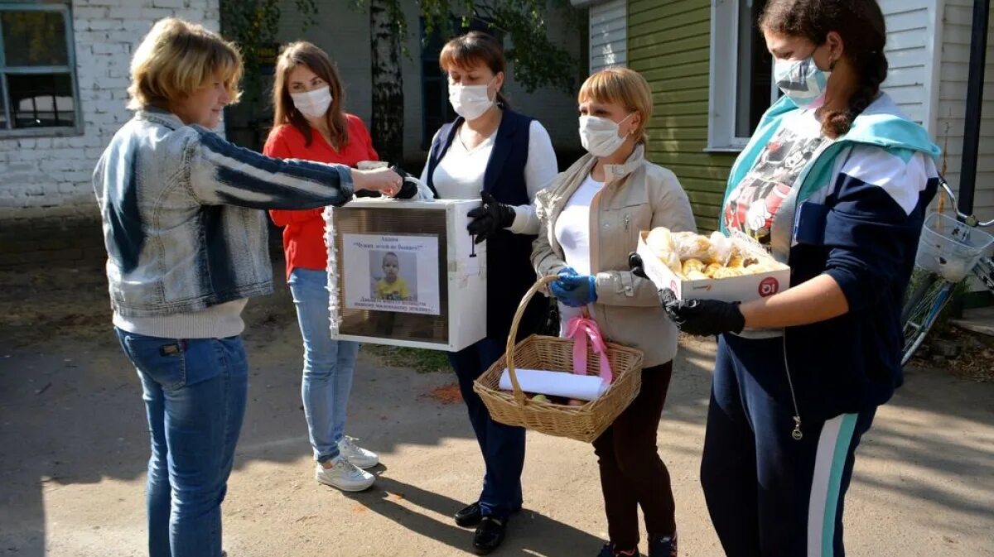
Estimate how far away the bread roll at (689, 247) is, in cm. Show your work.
Edge pixels: (674, 244), (711, 244)
True span: about 10.0 cm
Apparent span = 711 - 674 = 37 px
Focal length: about 800 px
Distance from the camera = focal length * true span / apparent span = 800 * 10.0 / 37 = 216.2 cm
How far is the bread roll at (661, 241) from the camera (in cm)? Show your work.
Edge pixels: (661, 227), (662, 259)
True span: about 9.2 cm
Apparent span = sqrt((662 - 661)^2 + (259 - 227)^2) = 32 px
Distance from the camera = focal length * true span / apparent span = 800 * 9.2 / 32 = 230.0 cm
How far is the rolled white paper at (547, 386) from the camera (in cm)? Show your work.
Edge pixels: (500, 377), (606, 390)
True span: about 34.1 cm
Apparent span = sqrt((606 - 500)^2 + (390 - 377)^2) = 107 px
Distance from the camera = focal length * true span / apparent span = 800 * 34.1 / 107 = 255.0 cm
